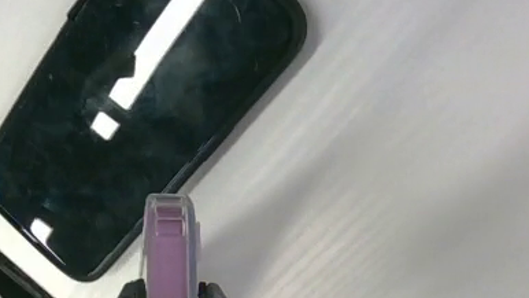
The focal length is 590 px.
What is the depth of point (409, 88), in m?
0.203
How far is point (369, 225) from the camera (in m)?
0.224
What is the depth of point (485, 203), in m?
0.207
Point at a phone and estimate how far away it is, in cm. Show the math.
Location: (180, 39)
Endpoints: (62, 30), (207, 156)
Span in the image = √((207 - 62)² + (156 - 30)²) = 192 px
Physical span ≈ 7.5 cm
Distance = focal length × physical span / span in the image = 590 × 7.5 / 192 = 23.0 cm
